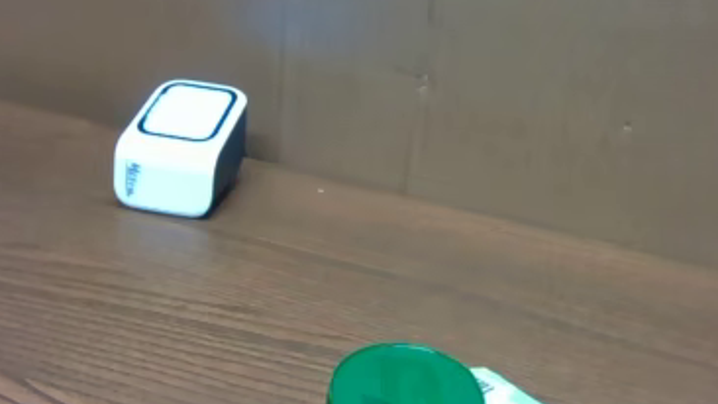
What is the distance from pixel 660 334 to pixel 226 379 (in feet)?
1.037

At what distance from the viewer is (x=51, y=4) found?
747 millimetres

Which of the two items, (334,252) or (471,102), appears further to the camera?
(471,102)

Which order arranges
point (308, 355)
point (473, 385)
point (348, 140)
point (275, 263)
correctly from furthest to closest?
point (348, 140) → point (275, 263) → point (308, 355) → point (473, 385)

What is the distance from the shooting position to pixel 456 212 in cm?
63.3

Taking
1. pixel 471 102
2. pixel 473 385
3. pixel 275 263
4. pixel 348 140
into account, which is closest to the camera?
pixel 473 385

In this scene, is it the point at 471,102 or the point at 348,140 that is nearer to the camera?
the point at 471,102

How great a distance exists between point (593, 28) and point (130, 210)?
433 millimetres

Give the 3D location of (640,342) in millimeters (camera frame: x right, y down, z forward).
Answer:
(206, 103, 454)

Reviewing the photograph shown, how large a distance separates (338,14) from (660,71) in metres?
0.300

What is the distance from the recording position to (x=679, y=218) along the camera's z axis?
574 millimetres

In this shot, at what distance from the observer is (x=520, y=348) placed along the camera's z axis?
43.3cm

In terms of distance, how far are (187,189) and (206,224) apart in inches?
1.35

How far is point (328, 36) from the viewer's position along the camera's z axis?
635mm

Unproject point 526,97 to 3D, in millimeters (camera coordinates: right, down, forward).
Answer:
(156, -97, 586)

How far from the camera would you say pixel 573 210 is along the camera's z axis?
0.608 meters

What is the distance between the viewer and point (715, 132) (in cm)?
53.8

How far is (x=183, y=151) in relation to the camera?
548 millimetres

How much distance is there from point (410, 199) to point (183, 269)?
256 mm

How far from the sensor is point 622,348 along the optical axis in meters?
0.444

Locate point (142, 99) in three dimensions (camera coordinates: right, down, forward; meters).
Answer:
(-0.249, -0.119, 0.748)

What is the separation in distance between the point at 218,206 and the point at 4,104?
381mm

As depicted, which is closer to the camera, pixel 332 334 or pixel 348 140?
pixel 332 334
